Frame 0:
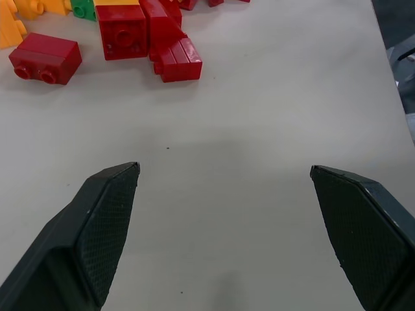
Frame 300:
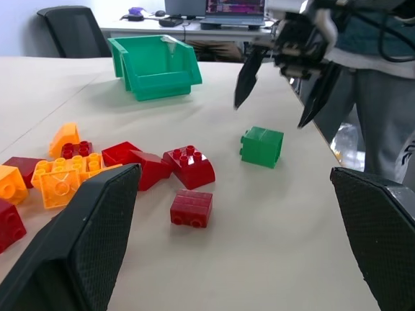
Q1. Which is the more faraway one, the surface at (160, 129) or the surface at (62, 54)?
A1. The surface at (62, 54).

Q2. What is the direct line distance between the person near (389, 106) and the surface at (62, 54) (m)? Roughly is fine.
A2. Roughly 1.09 m.

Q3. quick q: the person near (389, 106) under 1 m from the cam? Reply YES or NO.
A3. YES.

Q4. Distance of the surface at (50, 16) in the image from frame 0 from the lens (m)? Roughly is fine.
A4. Roughly 0.22 m.

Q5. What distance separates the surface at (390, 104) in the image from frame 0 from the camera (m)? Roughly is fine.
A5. Roughly 0.22 m.

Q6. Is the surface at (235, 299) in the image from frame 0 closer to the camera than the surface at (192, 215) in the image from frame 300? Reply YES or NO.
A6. YES.

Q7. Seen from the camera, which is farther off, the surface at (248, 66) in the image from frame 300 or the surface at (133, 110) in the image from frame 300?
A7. The surface at (133, 110) in the image from frame 300.

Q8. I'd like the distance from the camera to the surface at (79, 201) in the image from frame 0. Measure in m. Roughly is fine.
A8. Roughly 0.07 m.

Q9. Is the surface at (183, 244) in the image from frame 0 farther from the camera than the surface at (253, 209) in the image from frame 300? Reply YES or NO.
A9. NO.

